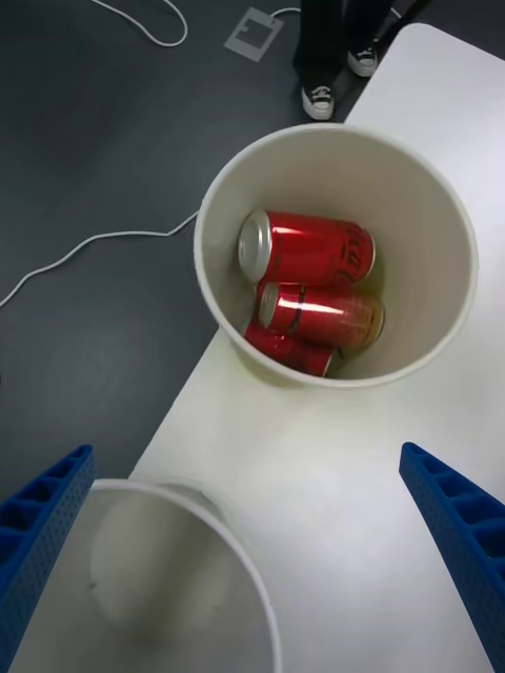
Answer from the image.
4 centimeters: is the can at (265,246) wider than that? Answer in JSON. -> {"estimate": true}
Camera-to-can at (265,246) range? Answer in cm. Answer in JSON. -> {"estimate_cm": 35}
